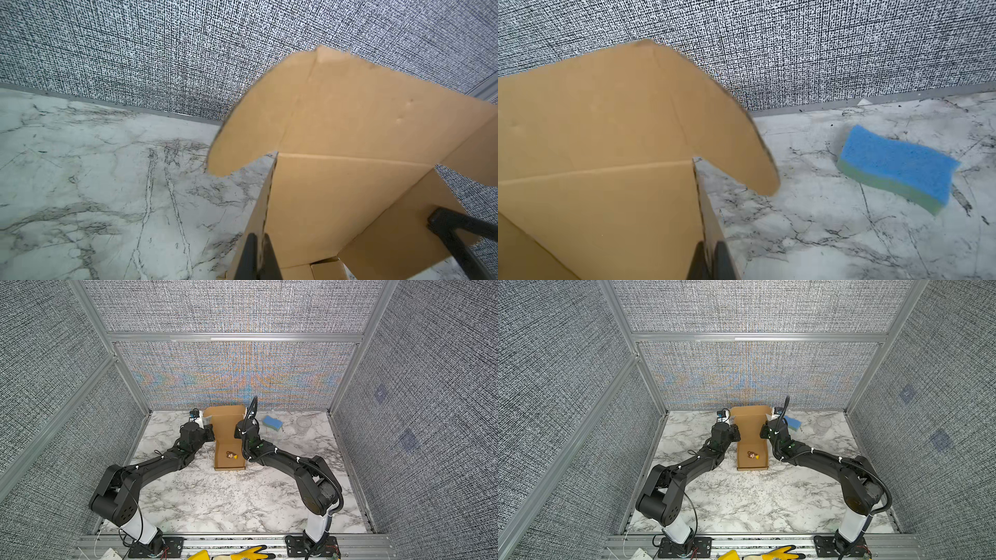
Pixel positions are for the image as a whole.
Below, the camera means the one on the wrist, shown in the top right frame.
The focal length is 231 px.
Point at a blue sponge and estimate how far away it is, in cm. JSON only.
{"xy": [896, 168], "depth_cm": 26.9}
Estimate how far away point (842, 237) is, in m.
0.26
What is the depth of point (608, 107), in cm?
8.5
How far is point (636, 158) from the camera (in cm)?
9.8
